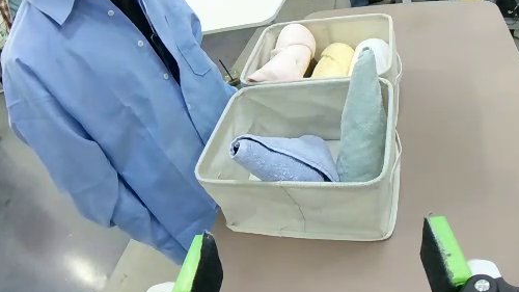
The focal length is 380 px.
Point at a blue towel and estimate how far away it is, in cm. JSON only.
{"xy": [275, 159], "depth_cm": 49.7}
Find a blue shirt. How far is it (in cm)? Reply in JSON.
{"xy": [118, 133], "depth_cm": 64.4}
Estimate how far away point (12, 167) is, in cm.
278.3
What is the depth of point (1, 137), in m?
3.262
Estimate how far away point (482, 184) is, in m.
0.549
